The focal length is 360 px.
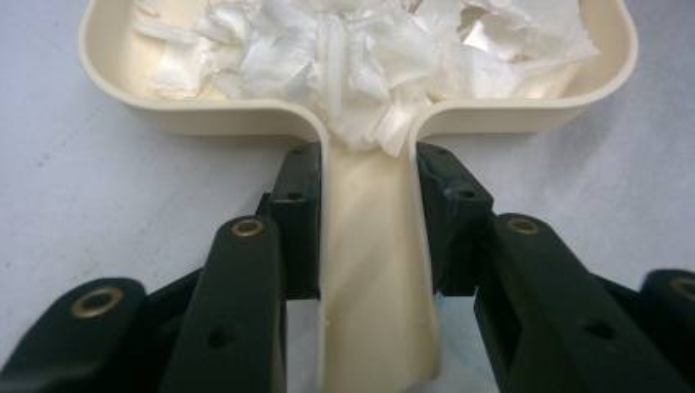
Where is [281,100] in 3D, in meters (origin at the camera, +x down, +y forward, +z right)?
(-0.026, 0.095, -0.018)

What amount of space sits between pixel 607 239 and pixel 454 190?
83mm

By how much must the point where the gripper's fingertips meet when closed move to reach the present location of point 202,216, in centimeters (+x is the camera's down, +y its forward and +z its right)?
(1.2, 1.4, -5.5)

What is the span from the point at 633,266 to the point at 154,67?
0.573ft

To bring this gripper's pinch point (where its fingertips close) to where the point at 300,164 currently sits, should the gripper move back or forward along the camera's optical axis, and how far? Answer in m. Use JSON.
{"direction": "back", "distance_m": 0.020}

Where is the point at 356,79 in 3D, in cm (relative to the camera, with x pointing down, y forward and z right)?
(-3.1, 9.2, 0.2)

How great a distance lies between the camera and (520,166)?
128 millimetres

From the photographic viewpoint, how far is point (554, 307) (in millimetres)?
53

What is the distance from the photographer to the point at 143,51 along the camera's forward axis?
0.119 meters

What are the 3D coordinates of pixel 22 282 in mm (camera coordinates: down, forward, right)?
(28, 115, -106)

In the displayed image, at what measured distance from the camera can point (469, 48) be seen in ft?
0.334

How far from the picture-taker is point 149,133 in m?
0.130

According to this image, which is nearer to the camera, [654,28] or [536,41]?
[536,41]

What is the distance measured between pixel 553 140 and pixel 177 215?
0.451ft

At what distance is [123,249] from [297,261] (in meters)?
0.078

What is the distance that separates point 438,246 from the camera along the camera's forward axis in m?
0.081

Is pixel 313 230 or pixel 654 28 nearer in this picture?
pixel 313 230

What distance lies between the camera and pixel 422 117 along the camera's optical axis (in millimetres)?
94

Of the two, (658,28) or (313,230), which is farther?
(658,28)

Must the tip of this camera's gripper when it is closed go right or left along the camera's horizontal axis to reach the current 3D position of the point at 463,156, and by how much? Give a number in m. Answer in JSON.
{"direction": "right", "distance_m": 0.037}

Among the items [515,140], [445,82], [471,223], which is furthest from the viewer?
[515,140]

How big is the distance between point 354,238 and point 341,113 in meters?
0.035

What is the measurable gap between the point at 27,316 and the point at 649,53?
244mm

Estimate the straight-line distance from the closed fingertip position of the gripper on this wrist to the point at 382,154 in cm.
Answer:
1.0

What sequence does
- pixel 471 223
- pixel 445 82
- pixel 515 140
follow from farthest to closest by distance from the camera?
pixel 515 140 > pixel 445 82 > pixel 471 223

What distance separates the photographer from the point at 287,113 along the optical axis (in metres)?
0.092

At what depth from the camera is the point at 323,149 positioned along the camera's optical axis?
3.59 inches
